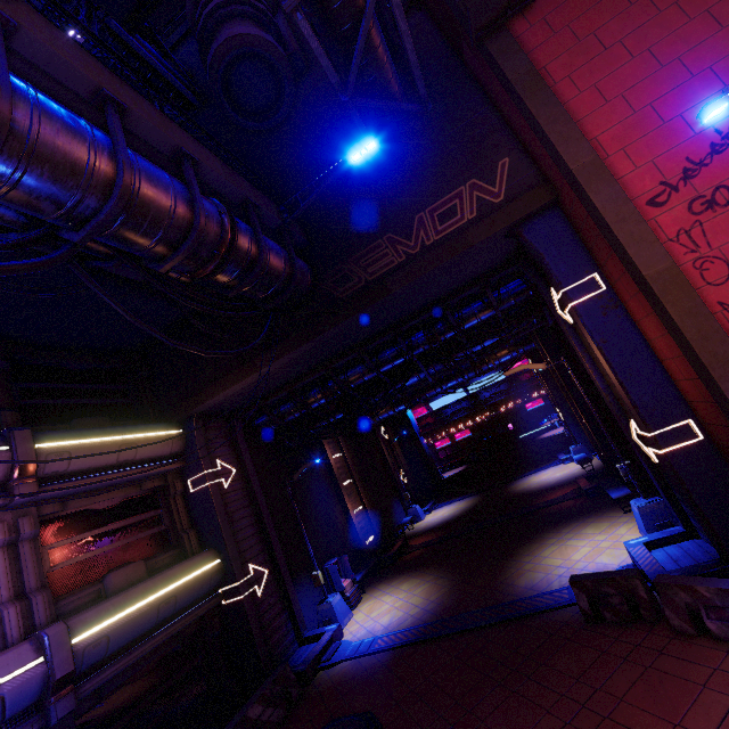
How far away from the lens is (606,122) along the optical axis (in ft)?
23.4

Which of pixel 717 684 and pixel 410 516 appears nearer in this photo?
pixel 717 684

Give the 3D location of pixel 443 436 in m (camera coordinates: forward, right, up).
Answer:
(59.06, 12.83, -11.72)

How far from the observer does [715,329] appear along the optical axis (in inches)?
241

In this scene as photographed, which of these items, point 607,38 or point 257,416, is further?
point 257,416

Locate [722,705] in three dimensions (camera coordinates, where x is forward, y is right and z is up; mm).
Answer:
(5398, 5306, -5053)

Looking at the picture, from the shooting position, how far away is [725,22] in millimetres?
6559

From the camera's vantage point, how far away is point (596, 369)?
10.5m

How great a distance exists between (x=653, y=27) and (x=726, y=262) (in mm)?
4787

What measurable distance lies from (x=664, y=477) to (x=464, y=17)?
12.4 meters

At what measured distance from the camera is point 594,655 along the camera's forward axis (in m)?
7.35

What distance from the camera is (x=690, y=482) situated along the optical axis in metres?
7.87

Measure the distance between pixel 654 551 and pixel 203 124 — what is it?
846 inches

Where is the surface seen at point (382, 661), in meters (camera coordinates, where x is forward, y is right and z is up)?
(10.44, 0.51, -8.50)

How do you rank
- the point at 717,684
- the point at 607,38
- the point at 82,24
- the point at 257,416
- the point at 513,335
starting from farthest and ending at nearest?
the point at 257,416, the point at 513,335, the point at 607,38, the point at 82,24, the point at 717,684

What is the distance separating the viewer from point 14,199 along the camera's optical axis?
5.22 meters

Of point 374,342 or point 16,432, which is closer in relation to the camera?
point 16,432

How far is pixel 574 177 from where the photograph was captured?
718cm

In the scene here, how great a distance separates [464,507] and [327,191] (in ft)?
69.0

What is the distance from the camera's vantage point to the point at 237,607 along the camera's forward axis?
12.0 meters

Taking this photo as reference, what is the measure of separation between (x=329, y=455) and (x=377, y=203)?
14.3m

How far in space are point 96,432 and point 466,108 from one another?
1432 centimetres

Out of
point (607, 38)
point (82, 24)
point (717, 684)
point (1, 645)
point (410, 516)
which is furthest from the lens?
point (410, 516)
